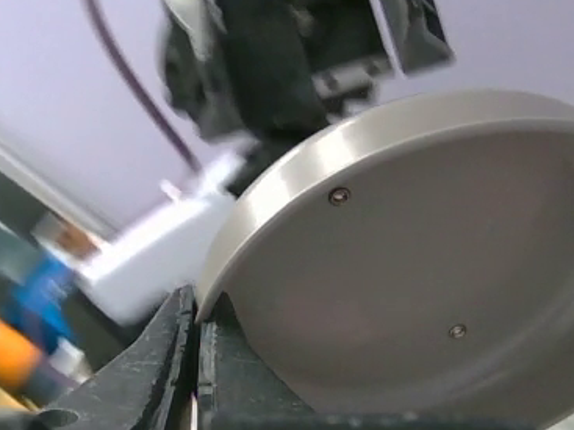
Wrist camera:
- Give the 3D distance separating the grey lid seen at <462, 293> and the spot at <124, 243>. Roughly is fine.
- 36 cm
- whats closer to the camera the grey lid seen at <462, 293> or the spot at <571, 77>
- the grey lid seen at <462, 293>
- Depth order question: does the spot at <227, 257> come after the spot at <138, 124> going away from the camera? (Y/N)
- N
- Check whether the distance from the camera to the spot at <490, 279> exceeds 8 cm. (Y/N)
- Y
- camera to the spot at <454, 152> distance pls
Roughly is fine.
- 14 cm
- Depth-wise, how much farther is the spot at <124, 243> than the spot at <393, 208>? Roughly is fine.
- 34 cm
